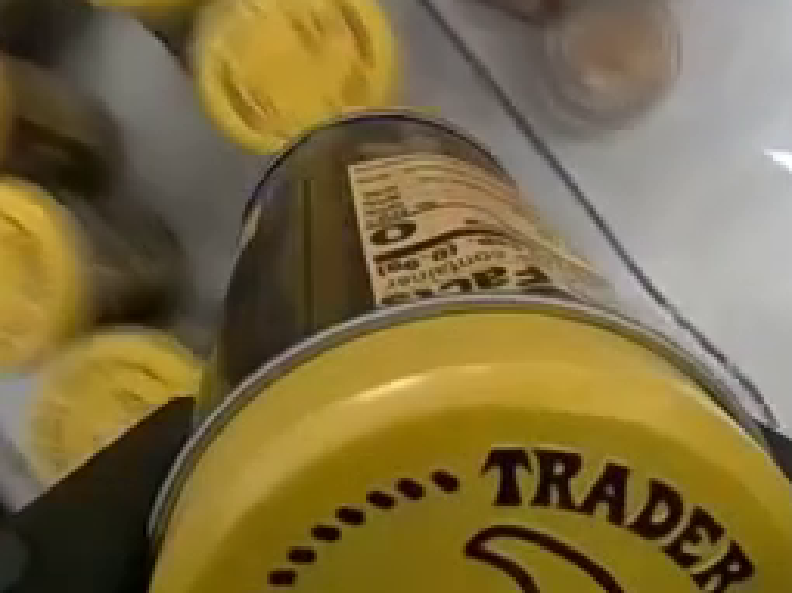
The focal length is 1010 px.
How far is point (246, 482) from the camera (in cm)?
6.4
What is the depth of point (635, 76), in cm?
28.6
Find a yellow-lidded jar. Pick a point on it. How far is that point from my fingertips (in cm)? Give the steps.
Where the fingertips would meet: pixel (441, 451), depth ≈ 11.0 cm
Yellow-lidded jar: pixel (296, 38), depth ≈ 23.9 cm
Forward = object depth − fingertip depth = 23.9 − 11.0 = 12.9 cm
Right of the fingertips ≈ -2.2 cm
Down from the fingertips ≈ -7.5 cm
Distance = √(forward² + right² + down²) = √(12.9² + (-2.2)² + (-7.5)²) = 15.1 cm
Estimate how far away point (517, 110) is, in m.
0.347
